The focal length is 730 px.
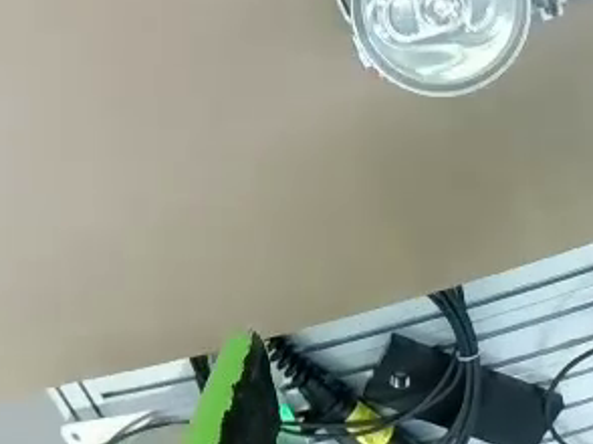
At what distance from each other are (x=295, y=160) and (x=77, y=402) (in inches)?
16.55

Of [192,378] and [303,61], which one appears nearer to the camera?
[303,61]

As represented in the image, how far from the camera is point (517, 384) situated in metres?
0.559

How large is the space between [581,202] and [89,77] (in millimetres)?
260

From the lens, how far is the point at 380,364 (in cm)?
56.9

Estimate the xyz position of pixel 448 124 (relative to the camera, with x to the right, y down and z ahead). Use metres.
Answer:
(0.072, -0.046, 0.340)

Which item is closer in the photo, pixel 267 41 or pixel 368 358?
pixel 267 41

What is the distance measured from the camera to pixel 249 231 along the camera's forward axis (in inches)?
15.19

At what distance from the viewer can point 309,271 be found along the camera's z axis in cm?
38.8

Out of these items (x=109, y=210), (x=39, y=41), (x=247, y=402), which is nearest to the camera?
(x=247, y=402)

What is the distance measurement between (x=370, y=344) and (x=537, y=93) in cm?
30.3

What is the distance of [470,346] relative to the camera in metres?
0.524

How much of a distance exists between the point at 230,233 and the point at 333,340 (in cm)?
22.3

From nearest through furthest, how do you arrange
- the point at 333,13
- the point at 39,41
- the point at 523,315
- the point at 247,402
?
the point at 247,402 → the point at 333,13 → the point at 39,41 → the point at 523,315

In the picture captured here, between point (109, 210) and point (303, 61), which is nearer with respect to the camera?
point (303, 61)

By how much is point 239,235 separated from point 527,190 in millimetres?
151

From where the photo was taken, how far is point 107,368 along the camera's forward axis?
449mm

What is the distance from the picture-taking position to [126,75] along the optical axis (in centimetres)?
36.4

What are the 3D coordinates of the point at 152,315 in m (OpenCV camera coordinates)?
(-0.085, 0.055, 0.423)

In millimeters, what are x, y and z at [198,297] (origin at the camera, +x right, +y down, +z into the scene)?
(-56, 43, 411)

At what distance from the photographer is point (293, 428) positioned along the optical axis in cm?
59.7

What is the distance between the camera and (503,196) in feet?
1.144

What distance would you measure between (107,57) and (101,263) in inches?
4.75
